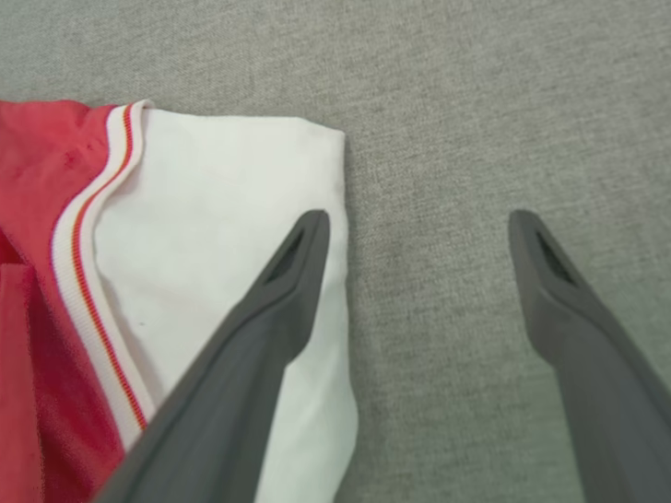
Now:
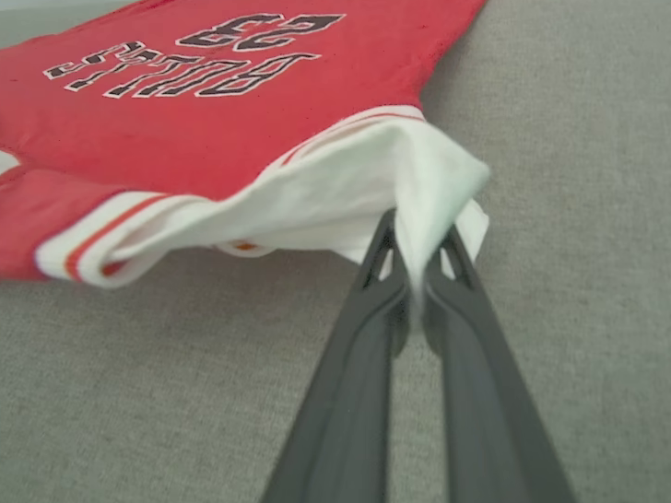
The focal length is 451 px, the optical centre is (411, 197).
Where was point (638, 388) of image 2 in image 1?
[454, 182]
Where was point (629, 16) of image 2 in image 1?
out of view
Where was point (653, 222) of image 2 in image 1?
out of view
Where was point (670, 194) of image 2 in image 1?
out of view
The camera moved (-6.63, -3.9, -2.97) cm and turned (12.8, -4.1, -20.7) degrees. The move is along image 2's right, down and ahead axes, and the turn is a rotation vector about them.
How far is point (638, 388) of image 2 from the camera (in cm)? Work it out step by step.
In image 1: (454, 182)
Lens distortion: small
With the camera's turn undone = (454, 182) rotated by (-12.8, 4.1, 20.7) degrees = (472, 305)
Shift in x = 472 - 638 = -166 px
Pixels from centre = 472 - 411 = 61 px
Depth = (focal length × move right - pixels from centre × move ahead) / shift = (451 × (-6.63) - 61 × (-2.97)) / (-166) = (-2990.13 - (-181.17)) / (-166) = -2808.96 / (-166) = 16.9 cm
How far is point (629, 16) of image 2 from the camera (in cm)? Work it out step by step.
In image 1: out of view, so can't triangulate
Estimated depth ≈ 31.1 cm
